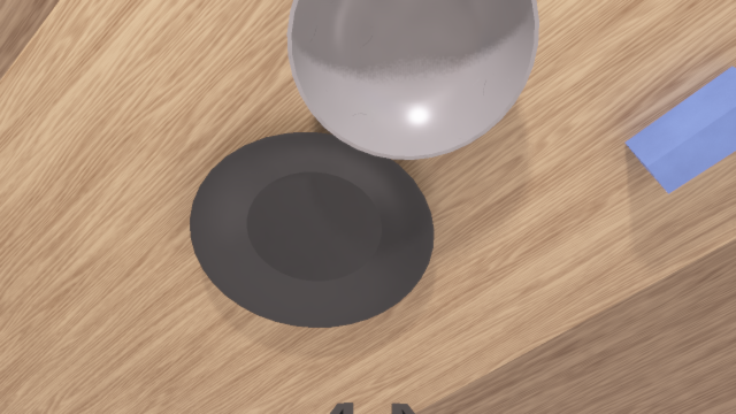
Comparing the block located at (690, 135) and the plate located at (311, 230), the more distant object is the plate.
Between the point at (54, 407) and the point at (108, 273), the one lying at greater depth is the point at (54, 407).
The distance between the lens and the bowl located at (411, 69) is 415 mm.
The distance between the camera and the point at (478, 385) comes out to 1774 mm.
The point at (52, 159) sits 461 mm from the camera.
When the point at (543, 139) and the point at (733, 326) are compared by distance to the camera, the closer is the point at (543, 139).
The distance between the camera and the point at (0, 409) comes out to 654 mm.
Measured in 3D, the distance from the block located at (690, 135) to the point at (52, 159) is 526 mm.
